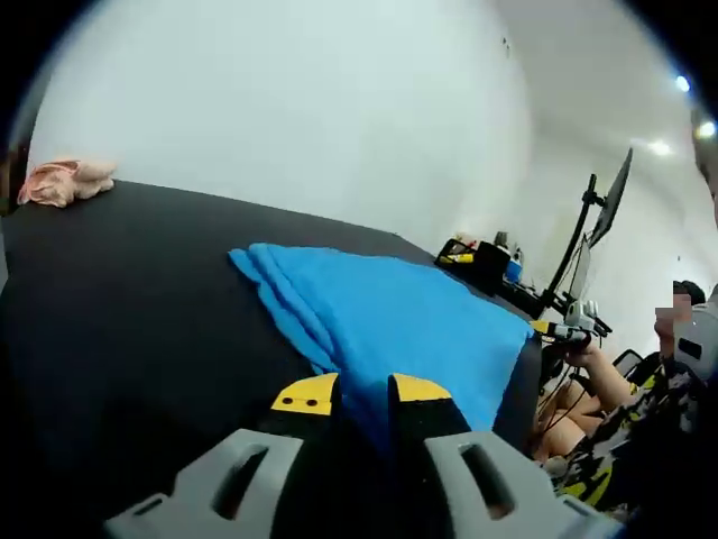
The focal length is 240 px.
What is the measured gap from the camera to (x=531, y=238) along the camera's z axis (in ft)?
6.416

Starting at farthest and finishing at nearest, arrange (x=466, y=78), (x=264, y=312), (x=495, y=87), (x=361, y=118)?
(x=495, y=87)
(x=466, y=78)
(x=361, y=118)
(x=264, y=312)

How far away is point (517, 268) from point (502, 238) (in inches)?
28.72

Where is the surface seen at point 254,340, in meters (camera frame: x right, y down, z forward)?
(-0.075, 0.047, 0.145)

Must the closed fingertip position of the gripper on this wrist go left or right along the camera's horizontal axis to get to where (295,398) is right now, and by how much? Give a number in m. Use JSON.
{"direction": "left", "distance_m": 0.026}

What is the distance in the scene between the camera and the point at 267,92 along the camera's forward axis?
41.1 cm

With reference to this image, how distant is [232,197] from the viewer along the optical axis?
1.661ft

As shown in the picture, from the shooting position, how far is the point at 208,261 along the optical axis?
0.678 ft

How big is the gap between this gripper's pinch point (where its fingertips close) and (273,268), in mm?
137

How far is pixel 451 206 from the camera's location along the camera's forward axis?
1192 mm

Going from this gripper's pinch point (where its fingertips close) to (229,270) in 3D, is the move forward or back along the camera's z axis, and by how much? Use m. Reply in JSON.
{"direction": "forward", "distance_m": 0.088}

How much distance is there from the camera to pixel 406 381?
3.96 inches

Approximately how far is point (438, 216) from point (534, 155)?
6.113 feet

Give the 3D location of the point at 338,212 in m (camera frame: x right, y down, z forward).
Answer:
(-0.085, -0.189, 0.750)

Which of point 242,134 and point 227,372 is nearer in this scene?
point 227,372

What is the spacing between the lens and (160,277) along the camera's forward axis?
0.145 m

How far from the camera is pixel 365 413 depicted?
0.392ft

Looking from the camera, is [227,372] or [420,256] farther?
[420,256]

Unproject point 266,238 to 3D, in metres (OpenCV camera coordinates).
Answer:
(-0.150, -0.050, 0.339)

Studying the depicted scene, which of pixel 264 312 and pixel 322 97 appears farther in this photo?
pixel 322 97

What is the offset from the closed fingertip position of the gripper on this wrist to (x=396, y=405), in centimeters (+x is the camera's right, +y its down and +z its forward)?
(1.5, 0.2, -4.2)

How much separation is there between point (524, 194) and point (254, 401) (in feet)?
8.763

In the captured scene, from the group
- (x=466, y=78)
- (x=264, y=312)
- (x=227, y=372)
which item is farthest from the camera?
(x=466, y=78)

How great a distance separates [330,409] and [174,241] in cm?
25.3

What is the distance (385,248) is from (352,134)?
1.180 feet

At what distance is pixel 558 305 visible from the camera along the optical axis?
2.318 feet

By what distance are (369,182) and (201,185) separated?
20.87 inches
